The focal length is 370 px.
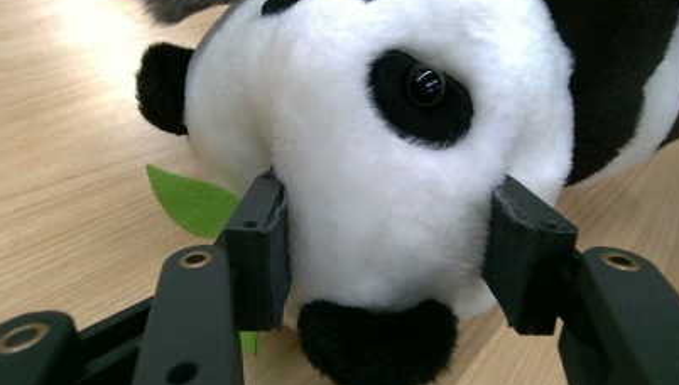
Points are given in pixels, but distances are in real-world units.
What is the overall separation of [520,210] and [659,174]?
0.790 ft

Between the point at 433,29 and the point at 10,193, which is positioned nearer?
the point at 433,29

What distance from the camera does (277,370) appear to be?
0.129m

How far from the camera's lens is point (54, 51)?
0.669ft

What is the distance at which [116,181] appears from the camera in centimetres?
16.2

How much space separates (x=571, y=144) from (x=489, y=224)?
4.5 cm

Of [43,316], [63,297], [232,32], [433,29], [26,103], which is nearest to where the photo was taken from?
[43,316]

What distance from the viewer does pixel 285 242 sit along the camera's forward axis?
8.4 centimetres

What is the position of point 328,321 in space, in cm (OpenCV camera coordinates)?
(-0.3, 3.2, 9.2)

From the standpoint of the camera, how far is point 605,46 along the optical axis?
0.317ft

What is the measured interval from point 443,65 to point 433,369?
74mm

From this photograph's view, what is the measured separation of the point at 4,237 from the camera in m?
0.139

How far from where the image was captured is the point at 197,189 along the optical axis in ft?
0.430

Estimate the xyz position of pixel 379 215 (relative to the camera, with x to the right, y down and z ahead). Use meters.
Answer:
(0.010, 0.005, 0.088)

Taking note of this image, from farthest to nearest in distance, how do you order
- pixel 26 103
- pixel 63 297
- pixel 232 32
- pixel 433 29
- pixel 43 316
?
pixel 26 103
pixel 63 297
pixel 232 32
pixel 433 29
pixel 43 316

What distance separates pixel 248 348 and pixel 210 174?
6.4cm

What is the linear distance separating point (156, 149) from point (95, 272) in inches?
2.53

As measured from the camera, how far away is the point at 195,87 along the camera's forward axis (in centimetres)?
11.9

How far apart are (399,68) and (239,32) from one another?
0.167ft

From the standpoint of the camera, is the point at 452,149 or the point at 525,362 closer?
the point at 452,149

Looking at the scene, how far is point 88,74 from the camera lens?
0.197 m

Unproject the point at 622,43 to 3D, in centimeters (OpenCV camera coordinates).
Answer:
(7.6, -4.0, 9.6)
